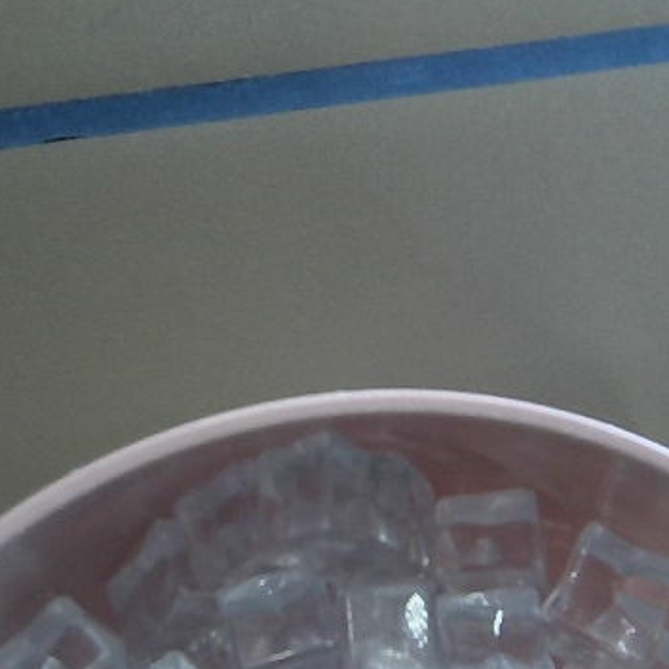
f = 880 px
the ice seen at (485, 536) - width (mm) = 23
